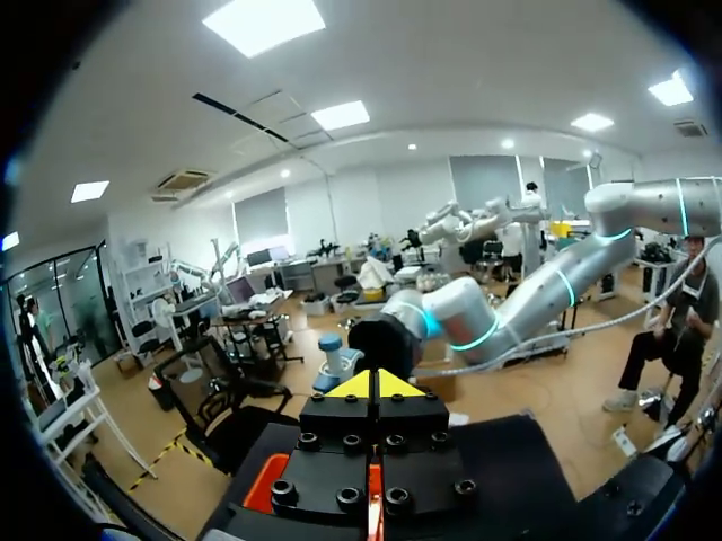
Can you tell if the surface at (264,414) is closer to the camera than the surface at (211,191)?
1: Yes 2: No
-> 1
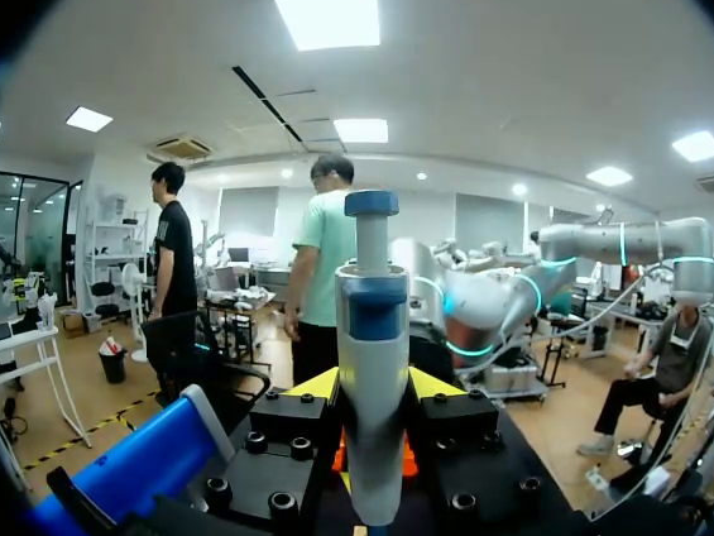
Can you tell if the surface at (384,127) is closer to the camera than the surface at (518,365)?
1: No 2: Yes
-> 1
